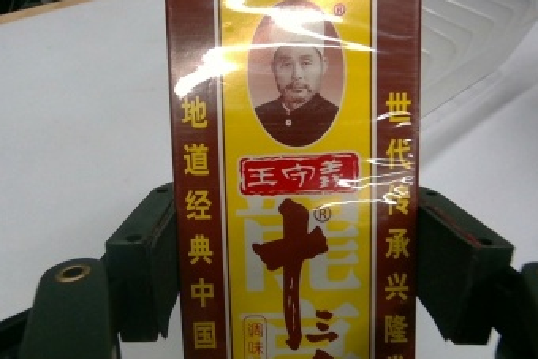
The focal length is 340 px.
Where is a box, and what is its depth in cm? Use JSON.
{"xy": [293, 187], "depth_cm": 7.4}
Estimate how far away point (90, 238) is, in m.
0.20
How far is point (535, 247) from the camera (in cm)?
20.3
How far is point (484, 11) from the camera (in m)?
0.26
